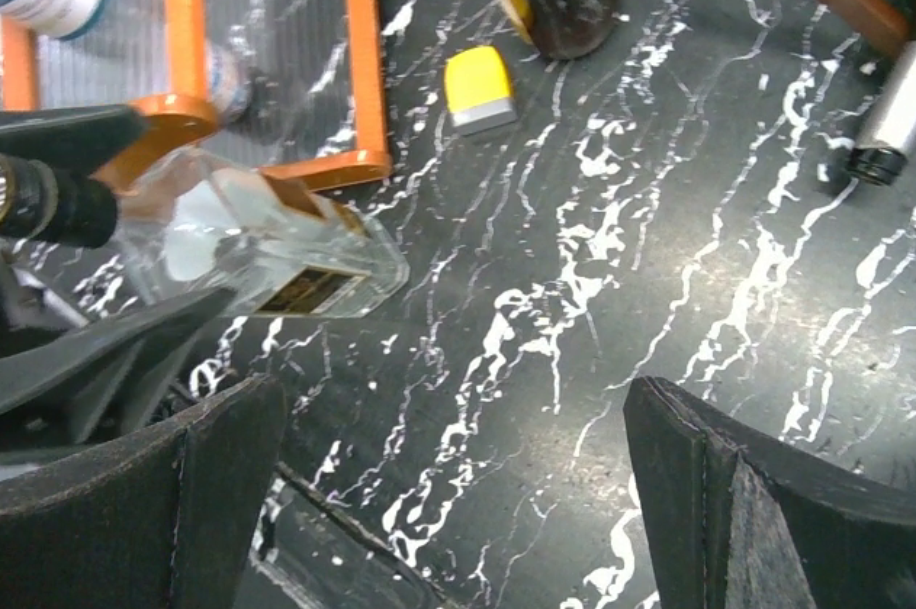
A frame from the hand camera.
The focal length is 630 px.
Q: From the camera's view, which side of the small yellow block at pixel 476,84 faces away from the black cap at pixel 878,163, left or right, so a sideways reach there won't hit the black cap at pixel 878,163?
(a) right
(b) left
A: (b)
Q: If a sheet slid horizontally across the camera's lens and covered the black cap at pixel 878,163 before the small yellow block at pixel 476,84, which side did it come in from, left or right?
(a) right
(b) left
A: (a)
